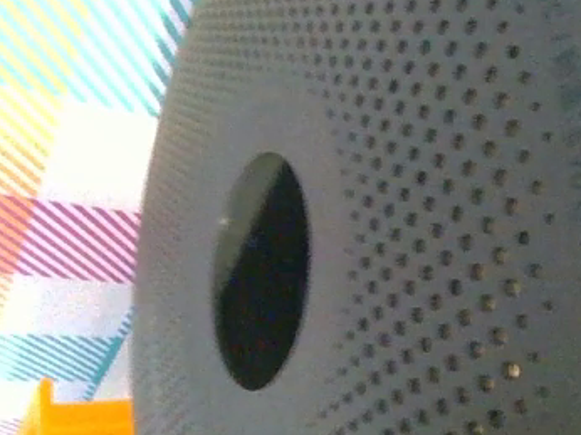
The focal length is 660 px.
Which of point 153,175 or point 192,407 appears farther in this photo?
point 153,175

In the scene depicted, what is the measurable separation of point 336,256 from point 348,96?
0.092 feet

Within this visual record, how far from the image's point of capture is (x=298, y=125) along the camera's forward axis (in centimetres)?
13.3

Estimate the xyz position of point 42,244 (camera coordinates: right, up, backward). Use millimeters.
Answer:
(-162, -18, -461)

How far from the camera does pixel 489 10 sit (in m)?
0.087

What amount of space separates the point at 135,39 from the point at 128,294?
24.7 cm

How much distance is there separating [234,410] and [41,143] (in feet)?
0.912

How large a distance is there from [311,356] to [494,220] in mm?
50

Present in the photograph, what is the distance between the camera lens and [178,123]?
0.204 m

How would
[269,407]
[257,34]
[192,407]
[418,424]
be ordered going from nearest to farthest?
[418,424] → [269,407] → [257,34] → [192,407]

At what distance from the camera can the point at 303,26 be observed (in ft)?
0.441

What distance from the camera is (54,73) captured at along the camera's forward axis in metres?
0.348

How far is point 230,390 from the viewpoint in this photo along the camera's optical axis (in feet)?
0.509

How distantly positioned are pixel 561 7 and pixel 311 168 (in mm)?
60

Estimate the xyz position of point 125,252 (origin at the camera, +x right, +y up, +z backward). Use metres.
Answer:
(-0.114, -0.025, -0.482)

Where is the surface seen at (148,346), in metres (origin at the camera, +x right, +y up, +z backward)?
(-0.045, -0.041, -0.219)

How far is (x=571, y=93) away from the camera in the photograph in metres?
0.073

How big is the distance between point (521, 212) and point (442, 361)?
24mm

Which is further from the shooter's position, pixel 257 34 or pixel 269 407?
pixel 257 34

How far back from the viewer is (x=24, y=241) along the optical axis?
45.4 cm

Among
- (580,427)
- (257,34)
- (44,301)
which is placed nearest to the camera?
(580,427)

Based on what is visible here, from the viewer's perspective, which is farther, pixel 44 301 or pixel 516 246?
pixel 44 301

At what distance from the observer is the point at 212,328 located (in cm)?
17.2
